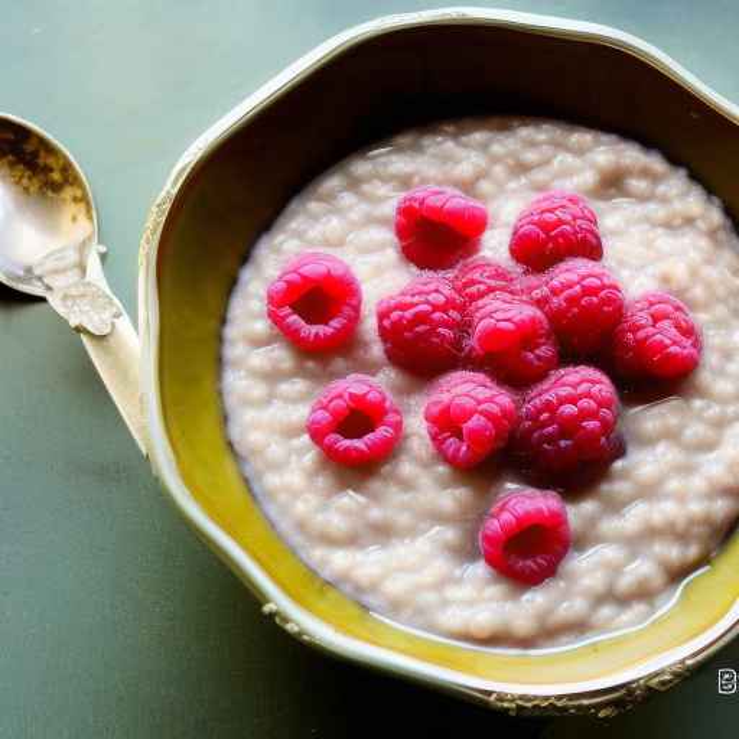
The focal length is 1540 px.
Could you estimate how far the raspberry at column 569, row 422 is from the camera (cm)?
29.2 cm.
